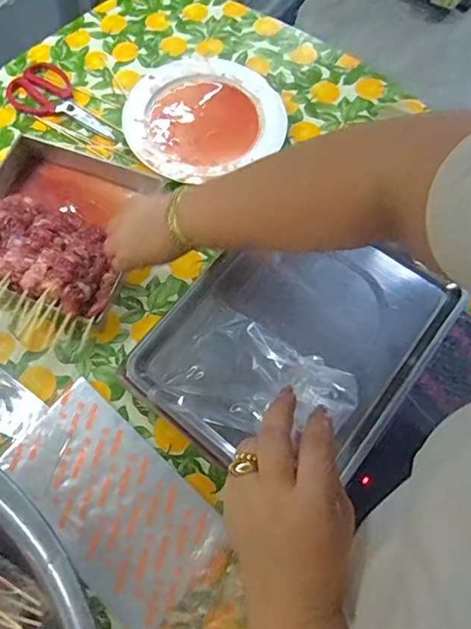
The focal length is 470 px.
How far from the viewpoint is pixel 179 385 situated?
0.469 metres

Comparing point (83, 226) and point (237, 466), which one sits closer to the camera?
point (237, 466)

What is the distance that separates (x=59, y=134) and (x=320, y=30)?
6.743 feet

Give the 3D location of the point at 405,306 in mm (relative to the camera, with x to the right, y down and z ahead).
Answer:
(176, -11, 565)

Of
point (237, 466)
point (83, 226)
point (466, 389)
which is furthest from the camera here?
point (83, 226)

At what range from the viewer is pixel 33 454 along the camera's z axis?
0.533 meters

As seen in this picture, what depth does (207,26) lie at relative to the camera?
0.827 m

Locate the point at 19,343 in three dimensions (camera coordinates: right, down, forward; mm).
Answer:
(-292, 40, 587)

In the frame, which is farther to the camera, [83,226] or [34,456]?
[83,226]

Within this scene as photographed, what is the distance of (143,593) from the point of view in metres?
0.513

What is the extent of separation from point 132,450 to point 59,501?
10.2cm

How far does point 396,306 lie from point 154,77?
51.8 cm

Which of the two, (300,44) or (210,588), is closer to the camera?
(210,588)

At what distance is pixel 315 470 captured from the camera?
34.3 centimetres

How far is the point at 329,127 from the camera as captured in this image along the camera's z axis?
78.3 centimetres

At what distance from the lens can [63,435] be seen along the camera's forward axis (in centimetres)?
54.8

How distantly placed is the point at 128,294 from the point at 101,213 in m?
0.147

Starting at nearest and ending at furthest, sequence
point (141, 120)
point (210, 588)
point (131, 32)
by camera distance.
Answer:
1. point (210, 588)
2. point (141, 120)
3. point (131, 32)

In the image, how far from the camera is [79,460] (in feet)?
1.784

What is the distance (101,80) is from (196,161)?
23.7 centimetres

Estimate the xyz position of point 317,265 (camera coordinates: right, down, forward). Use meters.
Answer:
(0.087, -0.059, 0.579)

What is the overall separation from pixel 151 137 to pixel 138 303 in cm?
26.6

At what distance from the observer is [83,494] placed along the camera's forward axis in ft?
1.738
